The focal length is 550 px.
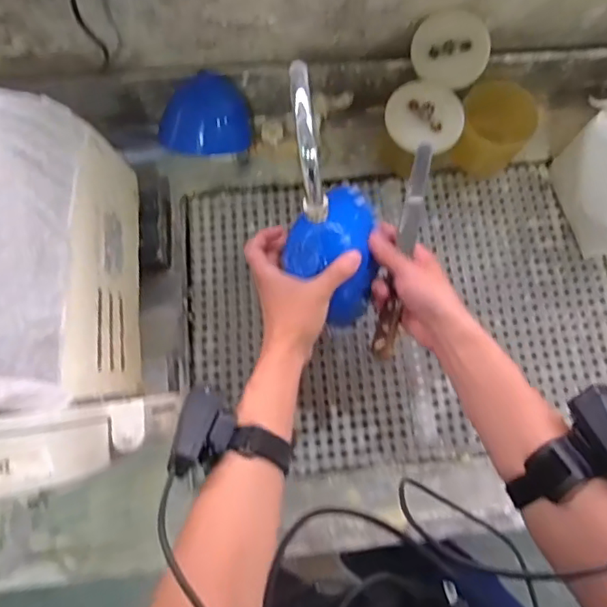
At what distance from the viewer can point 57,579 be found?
2.390 ft

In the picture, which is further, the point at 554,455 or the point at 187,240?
the point at 187,240

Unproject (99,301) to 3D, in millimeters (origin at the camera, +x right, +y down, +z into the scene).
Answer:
(-209, -8, 577)

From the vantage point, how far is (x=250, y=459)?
1.549ft

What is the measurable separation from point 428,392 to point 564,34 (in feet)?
1.83

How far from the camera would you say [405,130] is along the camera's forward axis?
0.69 m

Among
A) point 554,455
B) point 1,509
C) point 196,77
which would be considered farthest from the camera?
point 196,77

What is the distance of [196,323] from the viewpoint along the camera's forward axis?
778 mm

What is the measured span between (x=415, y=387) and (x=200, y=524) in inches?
15.67

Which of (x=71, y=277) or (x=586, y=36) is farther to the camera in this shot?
(x=586, y=36)

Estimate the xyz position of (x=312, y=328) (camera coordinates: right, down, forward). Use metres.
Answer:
(0.009, 0.019, 0.552)

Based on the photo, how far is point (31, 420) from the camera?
42.1cm

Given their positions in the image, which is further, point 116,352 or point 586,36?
point 586,36

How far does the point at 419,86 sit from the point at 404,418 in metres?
0.45

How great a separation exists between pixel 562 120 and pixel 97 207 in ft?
2.33

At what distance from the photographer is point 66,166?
518mm

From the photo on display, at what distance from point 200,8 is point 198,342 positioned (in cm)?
44.0

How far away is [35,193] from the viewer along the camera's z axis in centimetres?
49.4

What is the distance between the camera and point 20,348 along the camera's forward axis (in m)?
0.48

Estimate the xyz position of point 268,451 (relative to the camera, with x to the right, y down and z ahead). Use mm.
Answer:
(-28, 115, 483)

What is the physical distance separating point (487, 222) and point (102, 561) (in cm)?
66.6

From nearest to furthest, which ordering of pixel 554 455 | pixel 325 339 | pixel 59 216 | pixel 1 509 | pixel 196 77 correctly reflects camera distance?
pixel 554 455 < pixel 59 216 < pixel 1 509 < pixel 196 77 < pixel 325 339

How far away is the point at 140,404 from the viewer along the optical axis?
49.2 centimetres
